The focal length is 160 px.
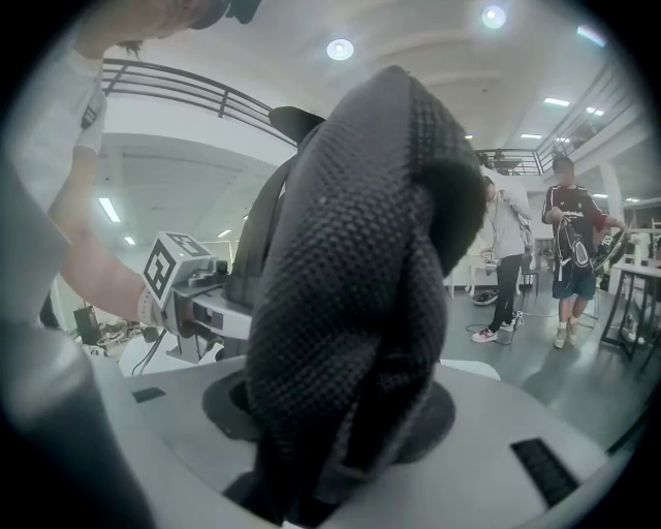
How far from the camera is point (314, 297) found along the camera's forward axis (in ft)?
0.15

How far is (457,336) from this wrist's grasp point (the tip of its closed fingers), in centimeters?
187.0

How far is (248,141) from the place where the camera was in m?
1.46

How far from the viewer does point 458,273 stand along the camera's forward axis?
2.23 metres

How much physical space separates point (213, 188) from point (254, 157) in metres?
1.27

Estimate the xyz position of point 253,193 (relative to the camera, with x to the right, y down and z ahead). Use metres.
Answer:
(-1.467, -1.330, 2.617)

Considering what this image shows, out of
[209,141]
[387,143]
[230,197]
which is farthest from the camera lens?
[230,197]

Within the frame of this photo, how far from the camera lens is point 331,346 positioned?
0.05 m

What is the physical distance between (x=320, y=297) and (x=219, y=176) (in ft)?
9.45

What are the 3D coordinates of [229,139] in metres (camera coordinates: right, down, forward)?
(-1.158, -1.418, 1.307)

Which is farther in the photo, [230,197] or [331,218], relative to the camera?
[230,197]

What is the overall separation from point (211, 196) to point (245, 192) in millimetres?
686

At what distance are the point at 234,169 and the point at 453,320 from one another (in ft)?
11.74

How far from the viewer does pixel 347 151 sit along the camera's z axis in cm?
4.5

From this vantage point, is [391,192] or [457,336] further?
[457,336]

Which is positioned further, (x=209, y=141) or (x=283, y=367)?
(x=209, y=141)

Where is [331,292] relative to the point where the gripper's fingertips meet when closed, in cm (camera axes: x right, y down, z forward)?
(0.7, -4.4, -6.0)

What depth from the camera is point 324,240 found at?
46 millimetres

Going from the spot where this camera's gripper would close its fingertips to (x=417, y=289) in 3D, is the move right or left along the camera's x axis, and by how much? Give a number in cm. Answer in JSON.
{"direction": "right", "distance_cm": 3.6}

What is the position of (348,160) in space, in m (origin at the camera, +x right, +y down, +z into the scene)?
(0.006, -0.034, 0.045)

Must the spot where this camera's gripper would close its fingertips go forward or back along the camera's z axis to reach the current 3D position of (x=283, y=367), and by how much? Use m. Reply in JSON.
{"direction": "back", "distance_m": 0.060}

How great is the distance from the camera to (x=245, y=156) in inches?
59.65

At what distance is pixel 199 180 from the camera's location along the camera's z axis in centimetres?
185.3

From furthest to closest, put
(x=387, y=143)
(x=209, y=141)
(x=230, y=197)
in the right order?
(x=230, y=197)
(x=209, y=141)
(x=387, y=143)

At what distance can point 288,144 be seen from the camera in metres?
1.87

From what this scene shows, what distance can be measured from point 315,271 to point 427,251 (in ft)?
0.12

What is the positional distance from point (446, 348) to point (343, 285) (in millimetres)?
1719
